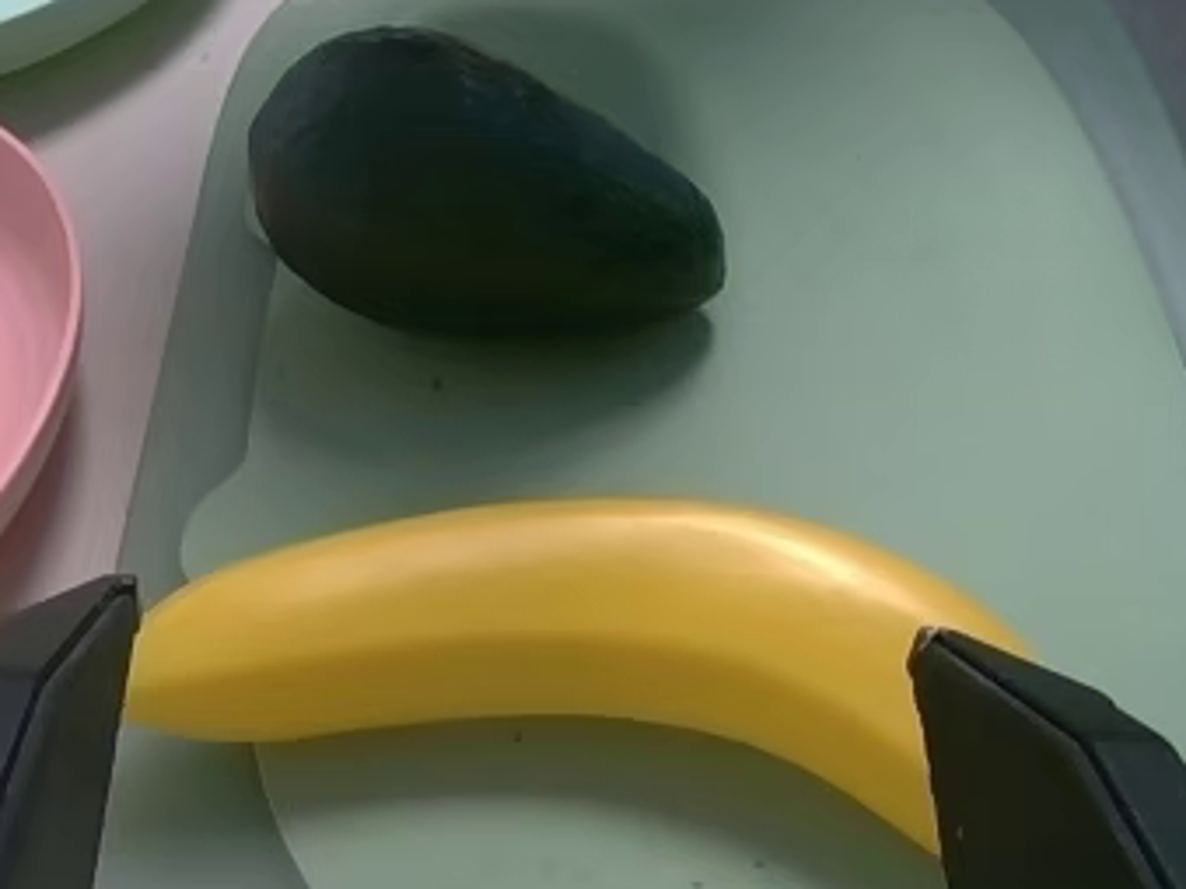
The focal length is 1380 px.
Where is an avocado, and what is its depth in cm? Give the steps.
Pixel: (435, 190)
Edge pixels: (423, 330), (545, 85)
Apparent size = √((545 - 423)² + (330 - 85)²) = 274 px
Real size ≈ 4.9 cm
Distance = focal length × real size / apparent size = 1380 × 4.9 / 274 = 24.7 cm
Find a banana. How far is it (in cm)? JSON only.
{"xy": [753, 628], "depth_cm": 19.1}
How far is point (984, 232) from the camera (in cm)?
27.0
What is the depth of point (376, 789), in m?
0.214
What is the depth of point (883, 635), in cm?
18.7
